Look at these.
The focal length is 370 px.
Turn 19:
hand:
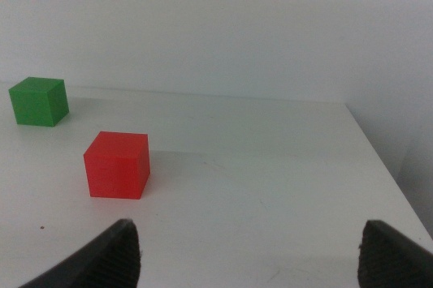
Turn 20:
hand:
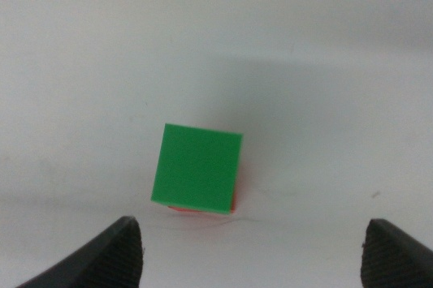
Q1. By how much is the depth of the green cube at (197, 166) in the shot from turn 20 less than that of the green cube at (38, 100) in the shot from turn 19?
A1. 24.9 centimetres.

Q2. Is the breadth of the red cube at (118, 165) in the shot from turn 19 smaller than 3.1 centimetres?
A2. No.

